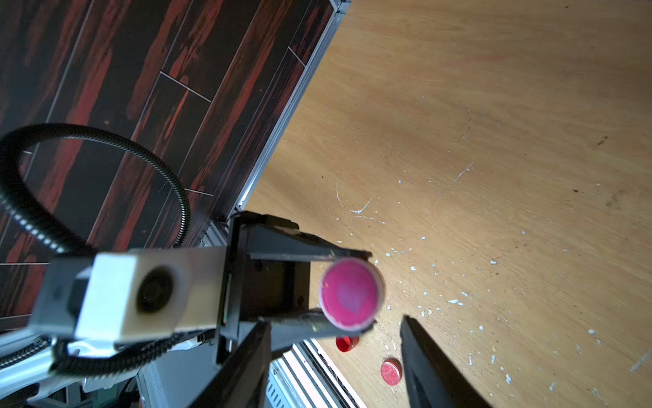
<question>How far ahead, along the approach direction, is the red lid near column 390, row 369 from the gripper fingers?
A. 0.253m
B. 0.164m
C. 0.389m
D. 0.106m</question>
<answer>B</answer>
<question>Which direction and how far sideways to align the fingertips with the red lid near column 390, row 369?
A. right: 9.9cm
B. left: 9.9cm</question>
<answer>A</answer>
